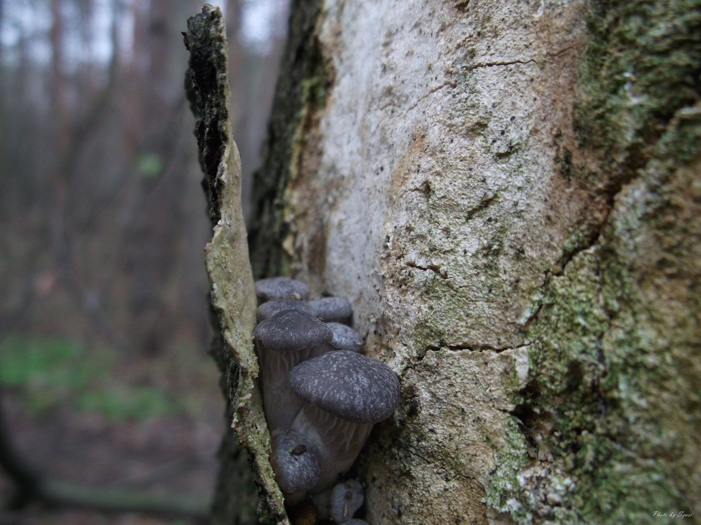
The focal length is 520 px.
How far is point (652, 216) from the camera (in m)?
0.135
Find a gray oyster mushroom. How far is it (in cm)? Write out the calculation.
Location: (342, 406)
Endpoints: (320, 491), (355, 353)
Size in the image = sqrt((355 - 320)^2 + (491 - 353)^2) = 142 px
Actual size ≈ 4.7 cm
Distance from the camera = focal length * actual size / size in the image = 520 * 4.7 / 142 = 17.2 cm
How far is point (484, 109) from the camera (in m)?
0.166
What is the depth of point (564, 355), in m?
0.149
